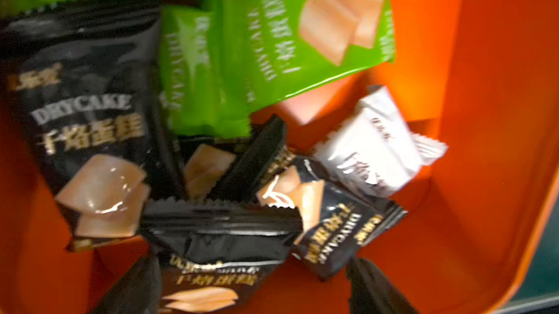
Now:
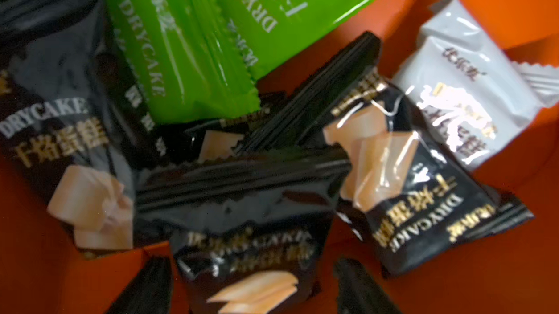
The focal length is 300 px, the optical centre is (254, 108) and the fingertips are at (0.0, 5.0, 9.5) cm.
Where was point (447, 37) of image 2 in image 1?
[376, 110]
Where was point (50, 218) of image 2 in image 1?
[55, 203]
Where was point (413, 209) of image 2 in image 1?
[330, 230]
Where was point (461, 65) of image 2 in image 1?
[380, 130]
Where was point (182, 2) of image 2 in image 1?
[214, 45]
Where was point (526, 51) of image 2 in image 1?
[418, 126]
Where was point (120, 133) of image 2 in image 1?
[149, 130]
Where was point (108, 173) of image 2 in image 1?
[133, 163]
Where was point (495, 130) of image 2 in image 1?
[395, 176]
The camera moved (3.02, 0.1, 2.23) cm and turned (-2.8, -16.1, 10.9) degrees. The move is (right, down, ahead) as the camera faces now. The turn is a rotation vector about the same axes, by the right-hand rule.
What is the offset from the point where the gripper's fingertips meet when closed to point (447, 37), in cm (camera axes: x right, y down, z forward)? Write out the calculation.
In image 1: (376, 110)
Lens distortion: small
Corrected for the turn = (376, 110) rotated by (2.8, 16.1, -10.9) degrees = (487, 58)
Shift in x = 487 − 447 = 40 px
Pixels from centre = 487 − 254 = 233 px
Depth = (focal length × move right − pixels from centre × move ahead) / shift = (300 × 3.02 − 233 × 2.23) / 40 = (906 − 519.59) / 40 = 386.41 / 40 = 9.7 cm
Right of the camera ≈ 6.2 cm
Down from the camera ≈ -2.1 cm
Offset = (right, down, depth) − fingertips = (6.2, -2.1, 9.7) − (0.0, 5.0, 9.5) = (6.2, -7.1, 0.2) cm
Would closing now pinch that exact spot? no
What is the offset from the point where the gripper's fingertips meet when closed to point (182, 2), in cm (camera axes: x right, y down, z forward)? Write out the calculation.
In image 1: (214, 45)
Lens distortion: small
Corrected for the turn = (214, 45) rotated by (2.8, 16.1, -10.9) degrees = (286, 31)
Shift in x = 286 − 182 = 104 px
Pixels from centre = 286 − 254 = 32 px
Depth = (focal length × move right − pixels from centre × move ahead) / shift = (300 × 3.02 − 32 × 2.23) / 104 = (906 − 71.36) / 104 = 834.64 / 104 = 8.0 cm
Right of the camera ≈ -1.9 cm
Down from the camera ≈ -2.6 cm
Offset = (right, down, depth) − fingertips = (-1.9, -2.6, 8.0) − (0.0, 5.0, 9.5) = (-1.9, -7.6, -1.5) cm
Would closing now pinch that exact spot? no
